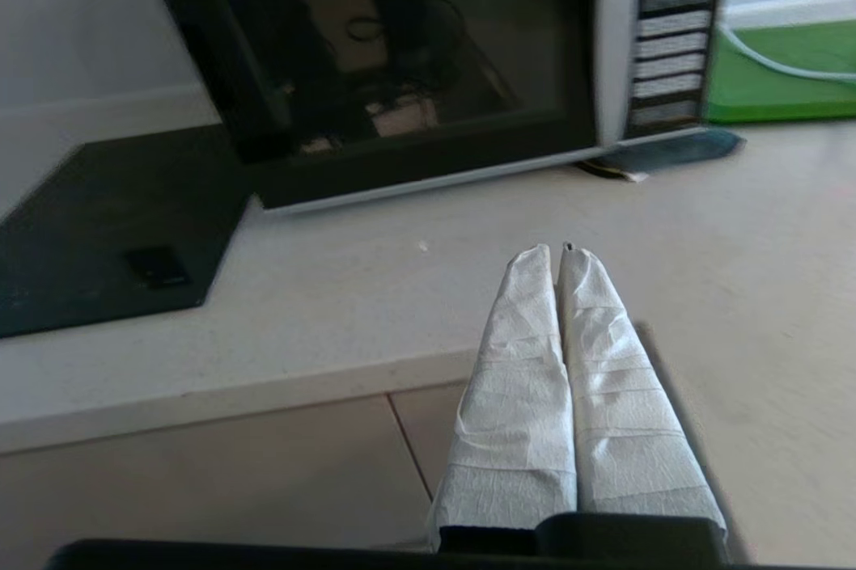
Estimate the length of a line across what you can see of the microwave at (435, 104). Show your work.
Real span ≈ 48.2 cm
Opposite edges: (214, 104), (703, 104)
Span in the image = 703 - 214 = 489 px
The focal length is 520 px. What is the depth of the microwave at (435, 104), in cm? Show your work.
Depth = focal length · real span / span in the image = 520 · 48.2 / 489 = 51.3 cm
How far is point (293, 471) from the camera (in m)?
0.488
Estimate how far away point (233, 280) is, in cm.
51.3
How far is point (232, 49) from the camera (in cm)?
43.8
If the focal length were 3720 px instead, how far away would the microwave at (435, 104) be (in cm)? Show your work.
Depth = focal length · real span / span in the image = 3720 · 48.2 / 489 = 366.7 cm
